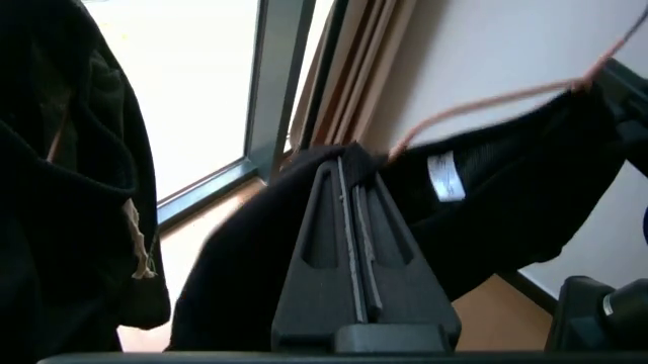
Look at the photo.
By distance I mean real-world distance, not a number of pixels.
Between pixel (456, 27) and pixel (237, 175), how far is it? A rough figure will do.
~108 cm
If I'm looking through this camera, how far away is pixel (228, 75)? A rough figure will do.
124 cm or so.
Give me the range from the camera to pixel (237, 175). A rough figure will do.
It's about 154 cm away.
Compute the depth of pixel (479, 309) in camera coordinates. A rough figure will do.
Around 138 cm.
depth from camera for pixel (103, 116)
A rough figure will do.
Estimated at 29 cm.
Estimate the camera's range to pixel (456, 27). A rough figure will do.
It's about 116 cm away.
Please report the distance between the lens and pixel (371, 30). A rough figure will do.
Pixel (371, 30) sits about 114 cm away.
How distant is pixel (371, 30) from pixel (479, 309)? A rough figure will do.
Looks like 120 cm.
